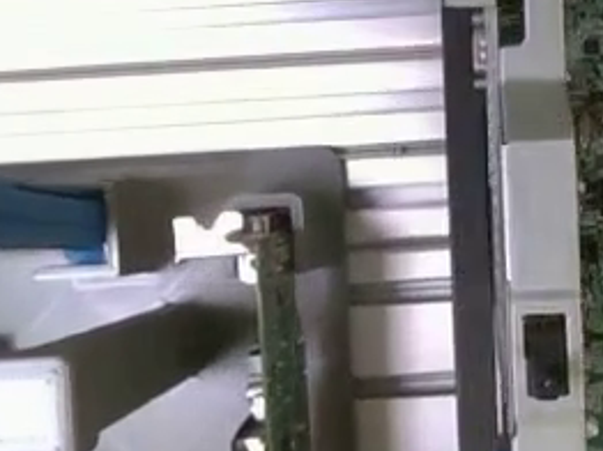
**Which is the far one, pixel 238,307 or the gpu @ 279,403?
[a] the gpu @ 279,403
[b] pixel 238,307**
b

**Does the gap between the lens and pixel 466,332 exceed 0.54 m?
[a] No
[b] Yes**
a

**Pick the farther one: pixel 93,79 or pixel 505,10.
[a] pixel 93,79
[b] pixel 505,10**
a

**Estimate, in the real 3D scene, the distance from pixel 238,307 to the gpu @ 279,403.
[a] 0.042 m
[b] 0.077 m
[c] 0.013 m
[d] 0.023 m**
b

